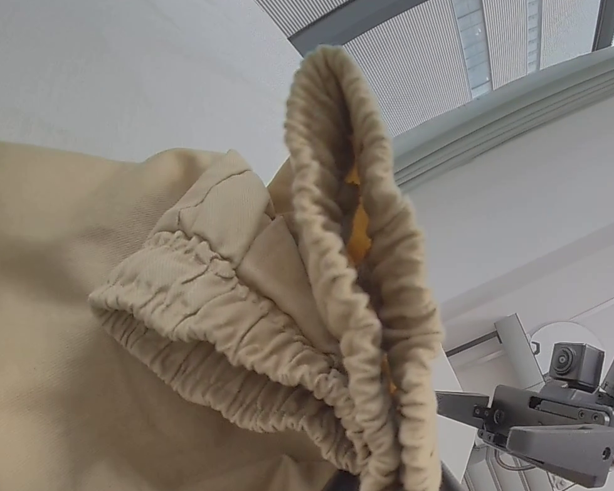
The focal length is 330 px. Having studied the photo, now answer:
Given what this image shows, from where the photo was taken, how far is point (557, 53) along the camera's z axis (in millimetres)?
1368

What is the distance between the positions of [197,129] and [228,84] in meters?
0.17

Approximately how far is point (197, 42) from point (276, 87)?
255 mm

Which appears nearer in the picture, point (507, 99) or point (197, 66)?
point (197, 66)

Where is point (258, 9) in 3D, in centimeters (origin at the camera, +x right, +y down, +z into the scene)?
(-17.2, -69.5, 87.8)

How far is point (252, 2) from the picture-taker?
34.53 inches

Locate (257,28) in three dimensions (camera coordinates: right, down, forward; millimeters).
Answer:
(-144, -539, 757)

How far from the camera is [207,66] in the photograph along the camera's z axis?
17.23 inches

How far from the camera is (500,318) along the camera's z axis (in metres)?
2.08

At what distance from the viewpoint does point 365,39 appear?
1.23 m

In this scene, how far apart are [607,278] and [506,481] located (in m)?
1.69

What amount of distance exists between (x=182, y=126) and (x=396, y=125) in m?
1.57

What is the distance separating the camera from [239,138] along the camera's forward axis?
1.403 ft

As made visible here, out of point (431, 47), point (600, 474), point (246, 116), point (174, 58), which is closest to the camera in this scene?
point (600, 474)

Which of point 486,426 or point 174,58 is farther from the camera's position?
point 174,58

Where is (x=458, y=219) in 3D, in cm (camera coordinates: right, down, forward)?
(89.7, -17.3, 181.6)

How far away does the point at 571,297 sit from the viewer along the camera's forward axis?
6.076ft

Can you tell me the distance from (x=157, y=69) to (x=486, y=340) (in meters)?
2.43

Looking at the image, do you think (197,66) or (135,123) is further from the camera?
(197,66)

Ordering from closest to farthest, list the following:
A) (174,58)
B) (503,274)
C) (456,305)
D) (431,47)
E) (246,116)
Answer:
(174,58) → (246,116) → (431,47) → (503,274) → (456,305)

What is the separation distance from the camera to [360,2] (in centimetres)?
113.8

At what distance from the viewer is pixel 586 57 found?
49.22 inches

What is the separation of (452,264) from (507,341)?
0.71 metres
